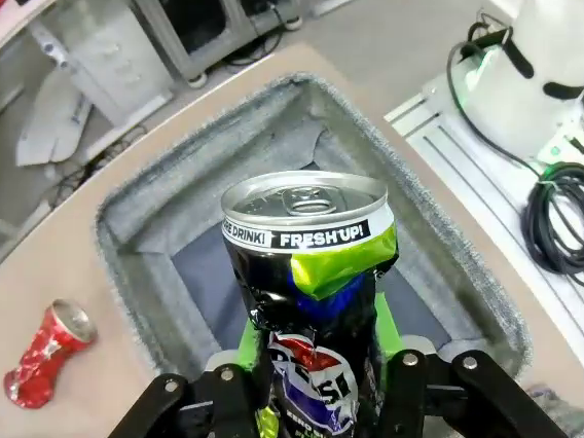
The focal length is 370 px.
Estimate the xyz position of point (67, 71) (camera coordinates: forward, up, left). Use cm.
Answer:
(113.2, 54.7, 83.5)

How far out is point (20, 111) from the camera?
1733 mm

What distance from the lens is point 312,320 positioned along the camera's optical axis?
0.109 meters

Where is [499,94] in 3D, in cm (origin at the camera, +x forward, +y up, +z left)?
(39.8, 15.7, -25.7)

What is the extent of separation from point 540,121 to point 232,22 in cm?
125.4

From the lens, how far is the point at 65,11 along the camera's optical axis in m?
0.954

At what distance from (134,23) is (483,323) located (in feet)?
4.651

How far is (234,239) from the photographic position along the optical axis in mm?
109

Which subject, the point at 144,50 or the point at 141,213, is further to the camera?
the point at 144,50

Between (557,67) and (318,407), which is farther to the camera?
(557,67)

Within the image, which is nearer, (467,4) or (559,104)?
(559,104)

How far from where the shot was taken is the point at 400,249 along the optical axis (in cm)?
30.5

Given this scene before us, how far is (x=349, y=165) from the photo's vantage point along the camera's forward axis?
332mm

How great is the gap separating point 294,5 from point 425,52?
0.591 m

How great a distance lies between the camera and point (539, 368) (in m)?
0.262

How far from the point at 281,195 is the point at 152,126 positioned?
5.039 ft

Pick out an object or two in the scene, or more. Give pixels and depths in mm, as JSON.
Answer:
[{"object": "dented red drink can", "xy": [46, 353], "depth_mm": 282}]

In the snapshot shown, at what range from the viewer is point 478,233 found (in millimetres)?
308
